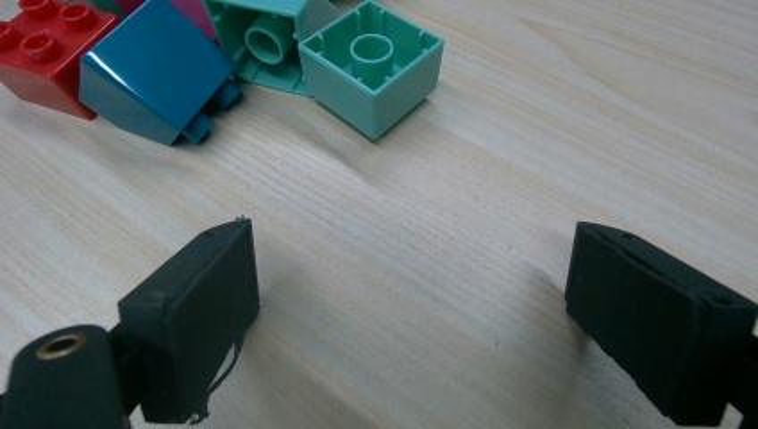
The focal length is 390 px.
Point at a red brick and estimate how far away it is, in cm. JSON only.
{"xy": [45, 42], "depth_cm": 12.3}
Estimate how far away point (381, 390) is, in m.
0.092
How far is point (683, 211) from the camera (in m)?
0.116
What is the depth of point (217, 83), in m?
0.124
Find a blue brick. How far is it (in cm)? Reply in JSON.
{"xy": [152, 81], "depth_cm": 11.2}
